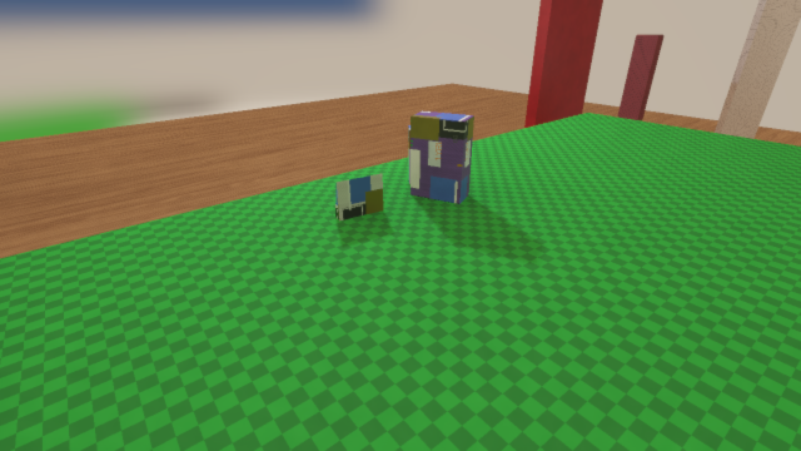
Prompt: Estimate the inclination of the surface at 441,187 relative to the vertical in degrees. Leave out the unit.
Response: 0

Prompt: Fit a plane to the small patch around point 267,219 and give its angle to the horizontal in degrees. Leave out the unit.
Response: 0

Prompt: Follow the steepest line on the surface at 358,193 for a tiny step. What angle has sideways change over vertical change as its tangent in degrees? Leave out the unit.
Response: 0

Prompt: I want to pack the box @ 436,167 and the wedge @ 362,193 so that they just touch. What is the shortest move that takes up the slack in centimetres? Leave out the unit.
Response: 5.8

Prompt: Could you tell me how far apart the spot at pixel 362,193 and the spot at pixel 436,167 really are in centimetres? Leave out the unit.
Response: 10.8

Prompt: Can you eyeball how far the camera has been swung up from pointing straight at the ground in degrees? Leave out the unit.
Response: 63

